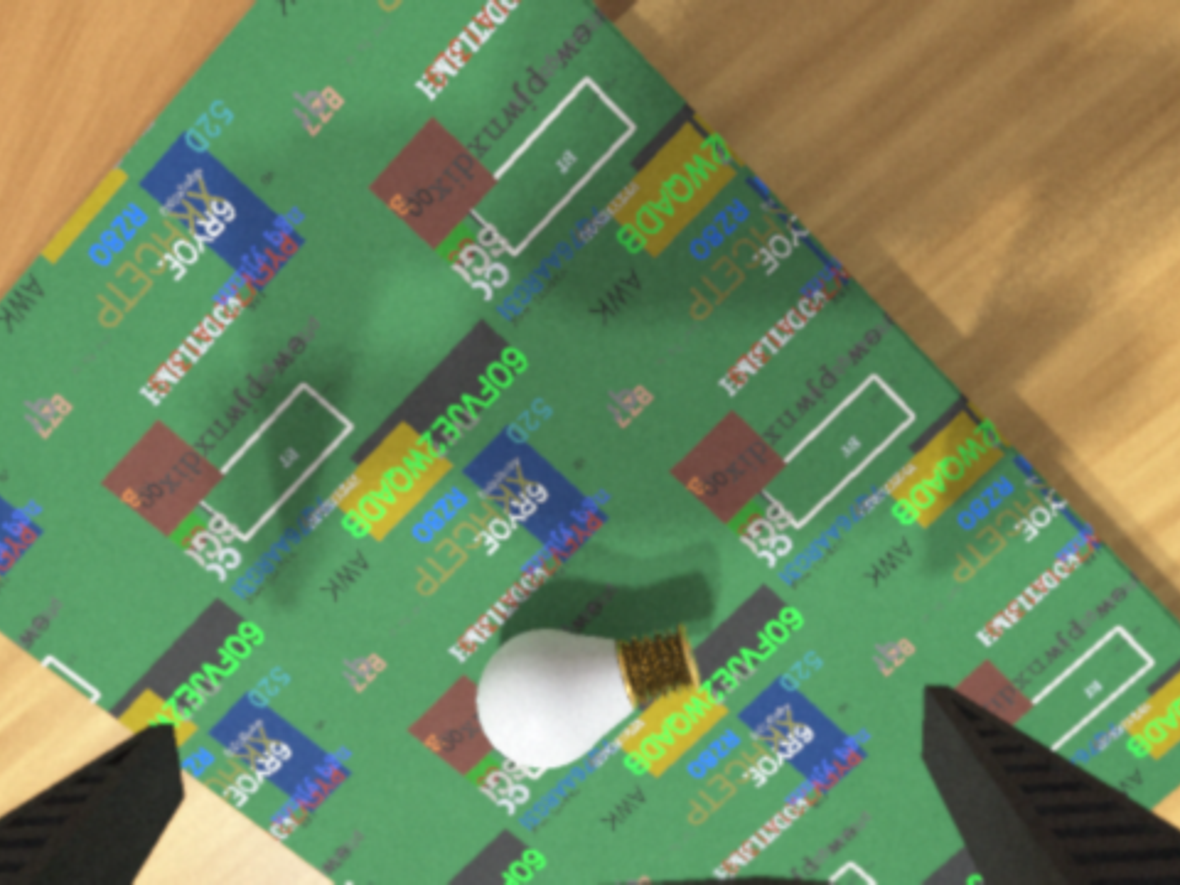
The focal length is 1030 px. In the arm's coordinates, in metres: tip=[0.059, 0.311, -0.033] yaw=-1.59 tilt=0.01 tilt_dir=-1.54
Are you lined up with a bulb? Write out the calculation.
Bulb: pixel (574, 689)
Where the gripper would land: (559, 696)
Offset right in the picture ≈ 0.002 m
Offset up in the picture ≈ 0.000 m
Picture right, in the arm's axes = (cos(yaw), sin(yaw)) = (cos(-1.59), sin(-1.59)) = (-0.019, -1.000)
Picture up, in the arm's axes = (-sin(yaw), cos(yaw)) = (1.000, -0.019)
Move = offset right * picture right + offset up * picture up = 0.002 * (-0.019, -1.000) + 0.000 * (1.000, -0.019) = (0.000, -0.002) m
New position = tip + move = (0.059, 0.311) + (0.000, -0.002) = (0.059, 0.309) m
Distance to move = sqrt(0.000^2 + (-0.002)^2) = 0.002 m
Lined up (within 0.02 m)? 0.002 < 0.02, so yes
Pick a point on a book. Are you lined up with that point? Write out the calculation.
Book: pixel (495, 438)
Where the gripper would land: (559, 696)
Offset right in the picture ≈ -0.010 m
Offset up in the picture ≈ 0.038 m
Picture right, in the arm's axes = (cos(yaw), sin(yaw)) = (cos(-1.59), sin(-1.59)) = (-0.019, -1.000)
Picture up, in the arm's axes = (-sin(yaw), cos(yaw)) = (1.000, -0.019)
Move = offset right * picture right + offset up * picture up = -0.010 * (-0.019, -1.000) + 0.038 * (1.000, -0.019) = (0.038, 0.009) m
New position = tip + move = (0.059, 0.311) + (0.038, 0.009) = (0.097, 0.320) m
Distance to move = sqrt(0.038^2 + 0.009^2) = 0.039 m
Lined up (within 0.02 m)? 0.039 >= 0.02, so no
